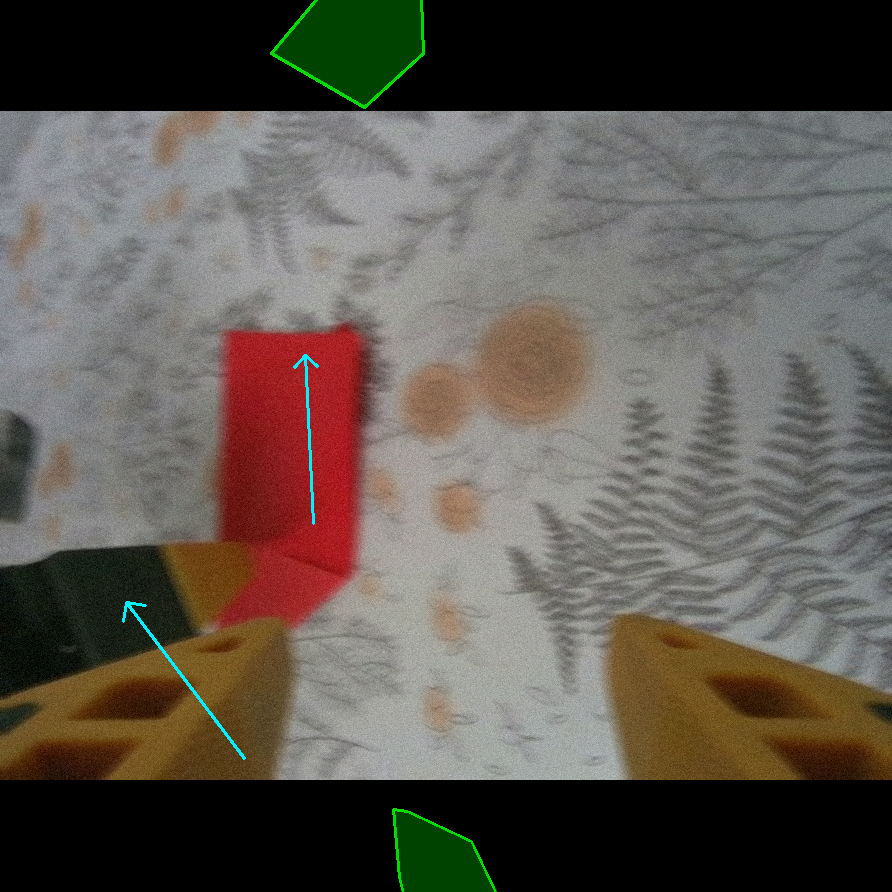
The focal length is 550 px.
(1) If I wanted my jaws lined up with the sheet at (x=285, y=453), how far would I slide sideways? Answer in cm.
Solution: Left by 7.4 cm.
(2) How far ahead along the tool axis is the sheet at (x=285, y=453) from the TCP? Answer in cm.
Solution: Around 15.5 cm.
